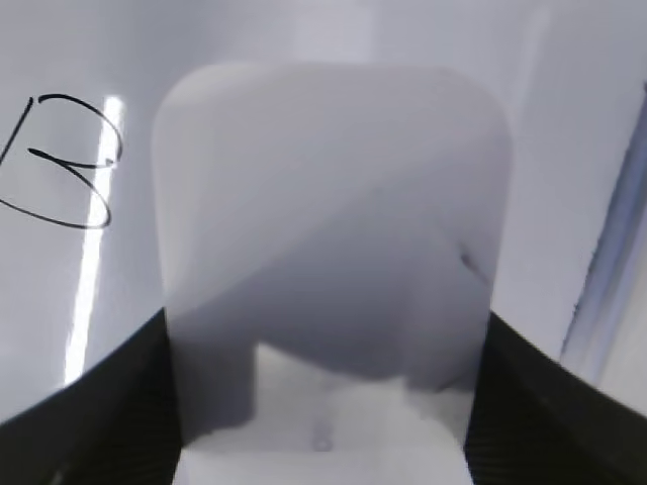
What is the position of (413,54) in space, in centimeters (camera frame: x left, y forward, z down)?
(-4.1, 23.3, -8.0)

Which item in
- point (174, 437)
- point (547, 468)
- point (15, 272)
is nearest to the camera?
point (547, 468)

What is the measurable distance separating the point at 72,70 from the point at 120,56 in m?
0.03

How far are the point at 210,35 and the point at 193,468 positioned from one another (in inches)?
8.03

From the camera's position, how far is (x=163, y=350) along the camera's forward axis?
0.309 ft

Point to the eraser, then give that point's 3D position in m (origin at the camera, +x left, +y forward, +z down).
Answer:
[334, 233], at (-0.002, 0.091, 0.002)

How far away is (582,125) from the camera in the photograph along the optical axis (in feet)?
0.73

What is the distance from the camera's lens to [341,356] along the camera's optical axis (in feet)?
0.32

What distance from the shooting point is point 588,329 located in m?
0.25

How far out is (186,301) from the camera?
0.10 meters

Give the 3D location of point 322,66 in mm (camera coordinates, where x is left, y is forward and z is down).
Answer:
(1, 241, -76)

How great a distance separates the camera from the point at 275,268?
9.3cm

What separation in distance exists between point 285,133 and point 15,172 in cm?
25.2

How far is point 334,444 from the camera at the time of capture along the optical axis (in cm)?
10.1

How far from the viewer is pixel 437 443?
4.00 inches

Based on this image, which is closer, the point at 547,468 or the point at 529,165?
the point at 547,468

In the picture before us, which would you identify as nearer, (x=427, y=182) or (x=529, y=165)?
(x=427, y=182)

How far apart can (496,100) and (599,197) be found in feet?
0.21
